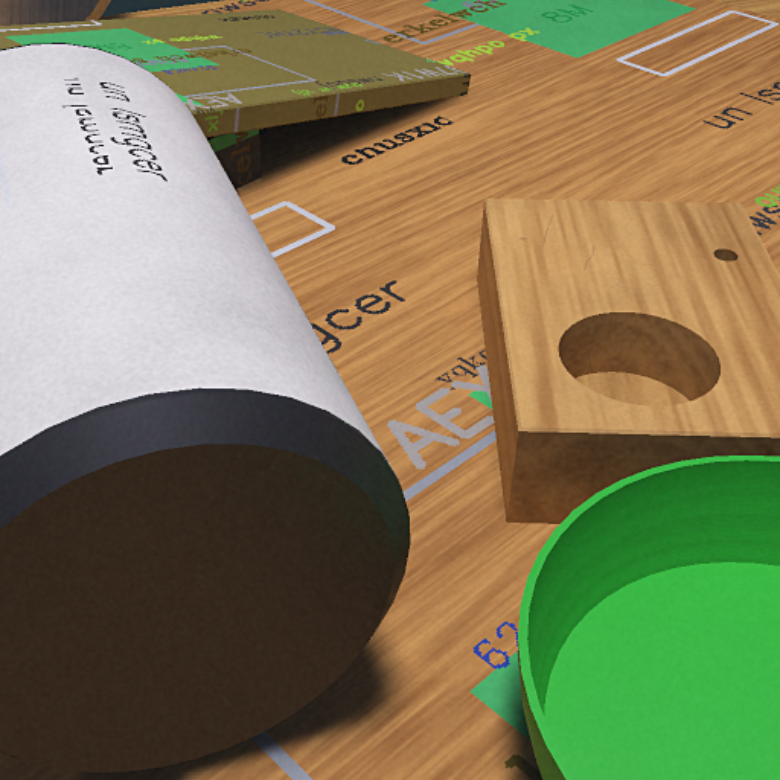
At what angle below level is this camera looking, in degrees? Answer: 38 deg
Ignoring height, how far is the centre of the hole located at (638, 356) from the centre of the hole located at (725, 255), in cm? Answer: 4cm
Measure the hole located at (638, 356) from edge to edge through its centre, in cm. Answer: 3cm
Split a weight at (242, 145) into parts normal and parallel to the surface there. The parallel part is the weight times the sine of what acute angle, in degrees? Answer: 90 deg
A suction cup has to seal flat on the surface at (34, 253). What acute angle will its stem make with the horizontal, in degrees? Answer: 76 deg
